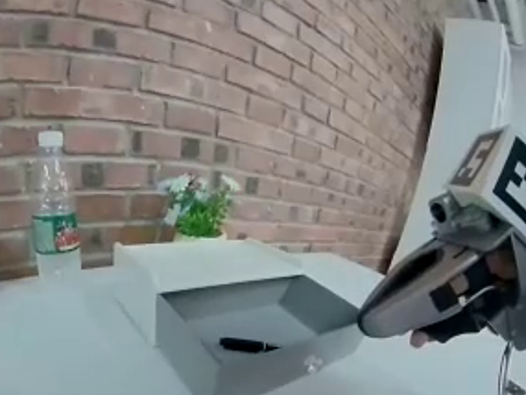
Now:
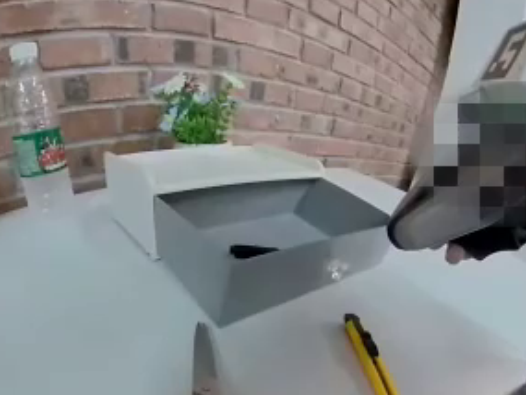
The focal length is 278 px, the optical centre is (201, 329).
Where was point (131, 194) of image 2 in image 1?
[136, 284]
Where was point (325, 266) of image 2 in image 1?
[303, 361]
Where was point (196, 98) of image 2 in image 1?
[198, 195]
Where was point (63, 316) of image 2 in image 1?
[69, 393]
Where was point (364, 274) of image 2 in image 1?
[337, 363]
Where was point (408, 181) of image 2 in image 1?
[387, 262]
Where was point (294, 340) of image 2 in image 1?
out of view
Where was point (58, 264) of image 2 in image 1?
[64, 341]
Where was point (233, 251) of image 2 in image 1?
[223, 343]
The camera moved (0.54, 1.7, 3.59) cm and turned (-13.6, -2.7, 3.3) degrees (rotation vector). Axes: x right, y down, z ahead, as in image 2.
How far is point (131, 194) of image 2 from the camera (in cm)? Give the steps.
Match in image 1: (136, 284)
Lens distortion: too large to triangulate
Depth ≈ 26.1 cm
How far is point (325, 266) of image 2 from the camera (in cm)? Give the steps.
Match in image 1: (303, 361)
Lens distortion: too large to triangulate
Depth ≈ 22.6 cm
